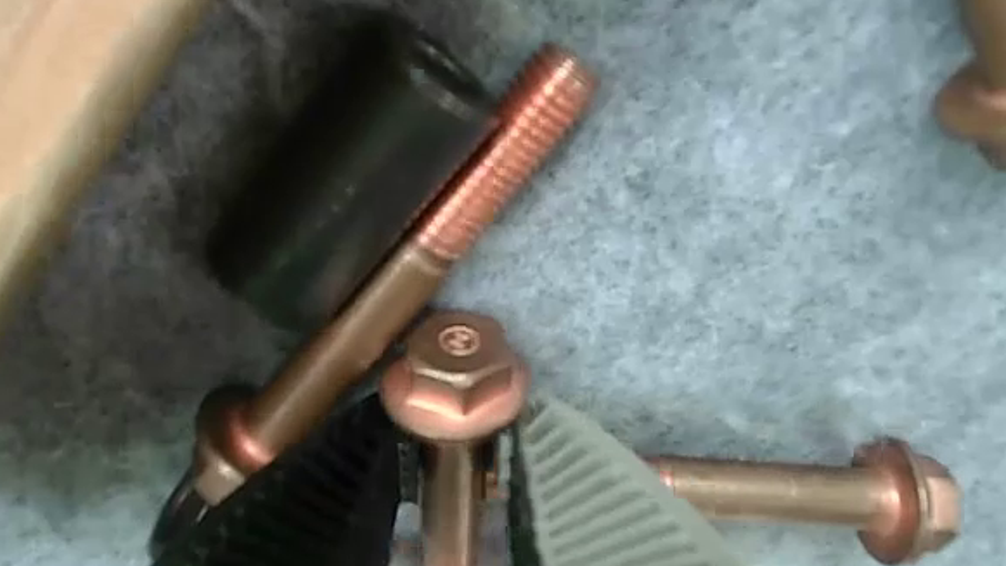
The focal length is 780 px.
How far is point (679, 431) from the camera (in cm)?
12.6
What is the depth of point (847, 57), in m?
0.09
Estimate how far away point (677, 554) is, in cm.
8.8
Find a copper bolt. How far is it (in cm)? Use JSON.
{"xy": [548, 96], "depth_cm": 8.8}
